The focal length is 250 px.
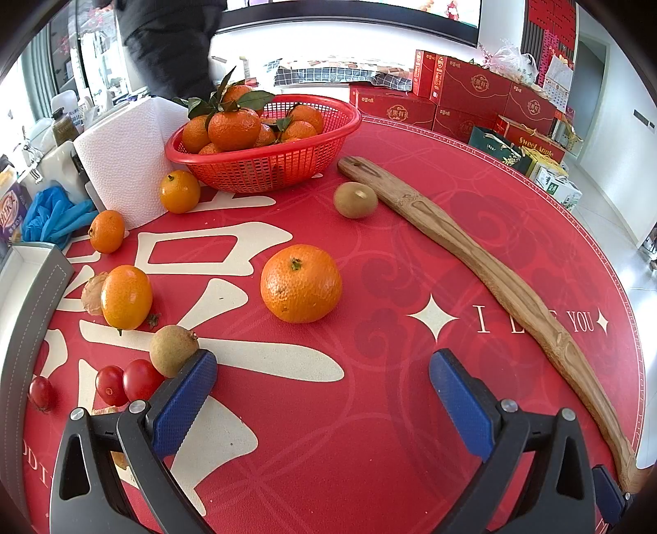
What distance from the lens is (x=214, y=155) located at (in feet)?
0.436

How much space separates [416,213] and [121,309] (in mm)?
195

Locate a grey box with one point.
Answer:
[29,296]

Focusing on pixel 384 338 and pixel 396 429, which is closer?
pixel 396 429

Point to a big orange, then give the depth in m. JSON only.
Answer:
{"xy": [300, 283], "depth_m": 0.107}

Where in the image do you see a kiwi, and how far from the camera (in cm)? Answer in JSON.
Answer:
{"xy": [356, 200], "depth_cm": 15.5}

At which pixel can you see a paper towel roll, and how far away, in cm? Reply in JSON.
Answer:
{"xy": [122, 164], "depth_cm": 13.1}

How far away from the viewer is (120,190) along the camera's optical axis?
14.3 centimetres

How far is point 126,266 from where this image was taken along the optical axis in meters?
0.113

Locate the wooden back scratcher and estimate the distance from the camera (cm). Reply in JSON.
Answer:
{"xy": [485, 270], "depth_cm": 13.6}

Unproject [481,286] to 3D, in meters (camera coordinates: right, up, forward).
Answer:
(0.101, -0.004, 0.139)

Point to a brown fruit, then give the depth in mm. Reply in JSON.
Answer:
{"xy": [173, 349], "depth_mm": 94}

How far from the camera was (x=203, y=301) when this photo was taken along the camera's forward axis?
5.23 inches

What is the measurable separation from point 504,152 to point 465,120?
312 mm

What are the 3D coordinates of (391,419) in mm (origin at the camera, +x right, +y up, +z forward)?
(30, -62, 98)

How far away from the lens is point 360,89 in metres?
1.007

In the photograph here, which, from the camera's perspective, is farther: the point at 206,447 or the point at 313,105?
the point at 313,105

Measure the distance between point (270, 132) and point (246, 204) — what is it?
6.8cm

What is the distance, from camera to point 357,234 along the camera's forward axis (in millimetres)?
163

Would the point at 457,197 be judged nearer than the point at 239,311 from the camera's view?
No

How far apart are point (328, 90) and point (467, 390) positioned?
4.877 ft

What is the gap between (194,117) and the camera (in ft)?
0.552

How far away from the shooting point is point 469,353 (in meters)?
0.114
